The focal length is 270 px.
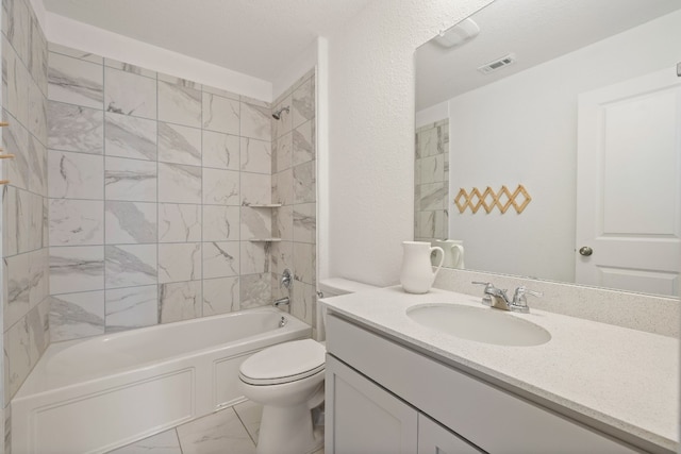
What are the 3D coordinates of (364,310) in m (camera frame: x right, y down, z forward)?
(0.08, 0.29, 0.95)

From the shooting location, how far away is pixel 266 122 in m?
2.48

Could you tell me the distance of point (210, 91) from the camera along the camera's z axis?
220 centimetres

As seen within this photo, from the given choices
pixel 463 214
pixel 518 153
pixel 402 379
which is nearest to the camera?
pixel 402 379

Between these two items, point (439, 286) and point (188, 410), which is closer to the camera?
point (439, 286)

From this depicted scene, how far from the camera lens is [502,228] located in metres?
1.06

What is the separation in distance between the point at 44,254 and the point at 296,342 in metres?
1.55

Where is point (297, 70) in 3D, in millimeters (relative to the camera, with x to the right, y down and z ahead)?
(-337, -1223, 2137)

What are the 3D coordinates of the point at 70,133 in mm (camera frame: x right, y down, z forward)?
(-1704, -592, 1727)

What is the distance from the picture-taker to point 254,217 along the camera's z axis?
244cm

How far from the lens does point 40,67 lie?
5.13 ft

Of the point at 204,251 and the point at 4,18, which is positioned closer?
the point at 4,18

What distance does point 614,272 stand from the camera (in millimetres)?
809

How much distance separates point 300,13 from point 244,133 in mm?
1050

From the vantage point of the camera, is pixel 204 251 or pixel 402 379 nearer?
pixel 402 379

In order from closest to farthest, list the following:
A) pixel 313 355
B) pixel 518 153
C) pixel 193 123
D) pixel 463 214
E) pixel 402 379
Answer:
1. pixel 402 379
2. pixel 518 153
3. pixel 463 214
4. pixel 313 355
5. pixel 193 123

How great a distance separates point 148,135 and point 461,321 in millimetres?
2304

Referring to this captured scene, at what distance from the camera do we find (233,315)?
2.23m

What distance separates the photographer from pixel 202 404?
158 cm

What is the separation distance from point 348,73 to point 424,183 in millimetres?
910

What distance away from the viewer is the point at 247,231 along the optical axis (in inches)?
94.3

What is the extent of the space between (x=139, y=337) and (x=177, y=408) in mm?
651

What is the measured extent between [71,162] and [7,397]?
131 cm
